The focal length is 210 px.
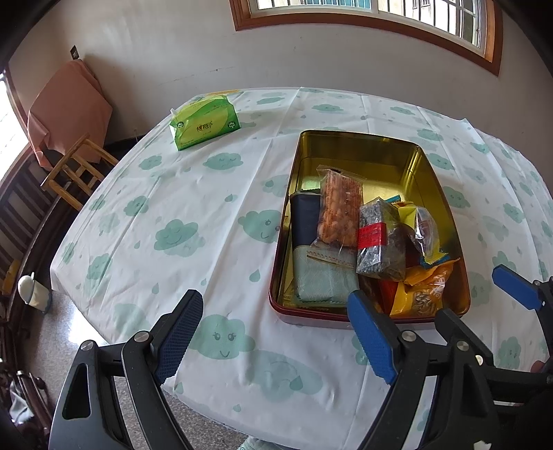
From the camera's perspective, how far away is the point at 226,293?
20.6 centimetres

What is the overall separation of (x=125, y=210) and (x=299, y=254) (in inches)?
12.34

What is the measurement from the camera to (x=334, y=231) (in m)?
0.168

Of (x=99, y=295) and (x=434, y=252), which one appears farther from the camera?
(x=99, y=295)

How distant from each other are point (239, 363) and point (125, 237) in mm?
247

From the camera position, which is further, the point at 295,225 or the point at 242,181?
the point at 242,181

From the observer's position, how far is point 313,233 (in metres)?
0.183

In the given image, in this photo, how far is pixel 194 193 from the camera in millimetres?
294

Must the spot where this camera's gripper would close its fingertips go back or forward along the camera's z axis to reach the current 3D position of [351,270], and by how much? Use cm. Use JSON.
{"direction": "forward", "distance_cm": 3.5}

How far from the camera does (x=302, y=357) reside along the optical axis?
16.4 centimetres

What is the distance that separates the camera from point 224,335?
0.182 m

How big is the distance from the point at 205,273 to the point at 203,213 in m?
0.087

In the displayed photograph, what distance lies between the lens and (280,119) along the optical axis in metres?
0.388

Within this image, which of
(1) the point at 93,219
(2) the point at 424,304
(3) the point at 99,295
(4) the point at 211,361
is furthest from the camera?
(1) the point at 93,219

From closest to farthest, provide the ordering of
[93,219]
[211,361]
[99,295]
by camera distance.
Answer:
[211,361]
[99,295]
[93,219]

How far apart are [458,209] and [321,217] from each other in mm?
232

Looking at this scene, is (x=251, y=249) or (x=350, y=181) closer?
(x=350, y=181)

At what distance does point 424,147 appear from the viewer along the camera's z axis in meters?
0.306

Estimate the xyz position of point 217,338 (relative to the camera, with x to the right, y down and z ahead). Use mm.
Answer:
(-55, 98, 181)

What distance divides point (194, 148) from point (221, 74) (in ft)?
3.629

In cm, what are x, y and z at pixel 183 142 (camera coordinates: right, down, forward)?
(-17.9, -18.0, 35.9)

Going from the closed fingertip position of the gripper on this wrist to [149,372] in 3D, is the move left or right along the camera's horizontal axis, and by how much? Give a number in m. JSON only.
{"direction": "left", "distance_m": 0.042}

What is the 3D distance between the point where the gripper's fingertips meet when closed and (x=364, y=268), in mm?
73

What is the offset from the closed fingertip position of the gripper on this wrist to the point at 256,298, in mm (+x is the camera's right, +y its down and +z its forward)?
(-17, 26, 69)

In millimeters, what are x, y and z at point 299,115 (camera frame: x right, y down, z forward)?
(50, -250, 394)

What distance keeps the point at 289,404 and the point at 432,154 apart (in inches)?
17.00

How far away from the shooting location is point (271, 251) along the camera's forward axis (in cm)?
22.7
